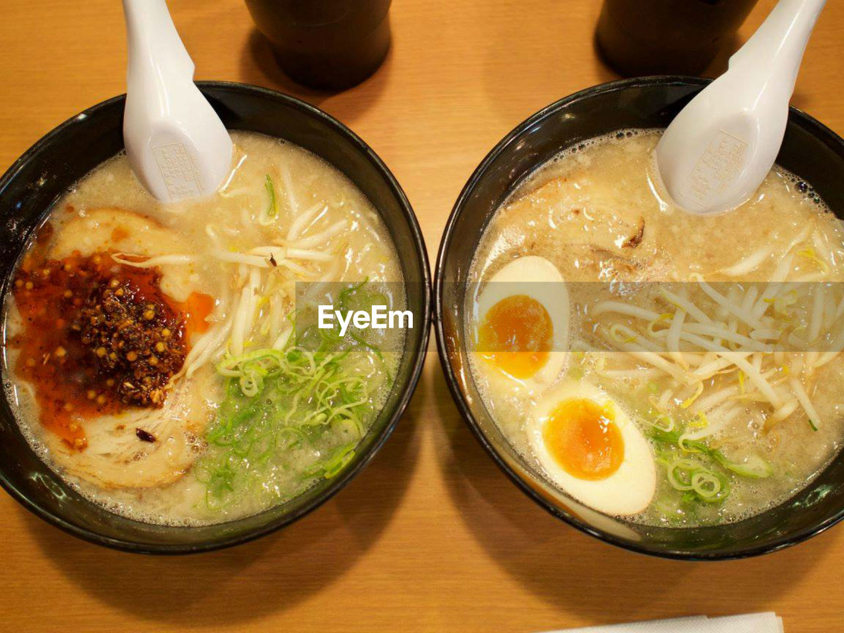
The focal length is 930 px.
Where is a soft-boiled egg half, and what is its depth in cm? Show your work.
Position in the image: (593, 450)
Edge pixels: (542, 395), (645, 506)
Size in the image = sqrt((645 - 542)^2 + (506 - 395)^2) = 151 px
Actual size: about 5.8 cm
Depth = focal length * actual size / size in the image = 930 * 5.8 / 151 = 35.7 cm
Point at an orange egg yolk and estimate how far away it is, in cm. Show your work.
Position in the image: (584, 440)
Edge pixels: (556, 407), (612, 472)
Size in the image = sqrt((612 - 556)^2 + (472 - 407)^2) = 86 px
Actual size: about 3.3 cm
Depth = focal length * actual size / size in the image = 930 * 3.3 / 86 = 35.7 cm
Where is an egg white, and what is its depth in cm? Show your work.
Position in the image: (615, 485)
Edge pixels: (542, 397), (645, 507)
Size in the image = sqrt((645 - 542)^2 + (507 - 397)^2) = 151 px
Actual size: about 5.8 cm
Depth = focal length * actual size / size in the image = 930 * 5.8 / 151 = 35.7 cm
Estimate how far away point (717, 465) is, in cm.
36.1
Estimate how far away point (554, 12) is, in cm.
43.7
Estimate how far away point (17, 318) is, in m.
0.382
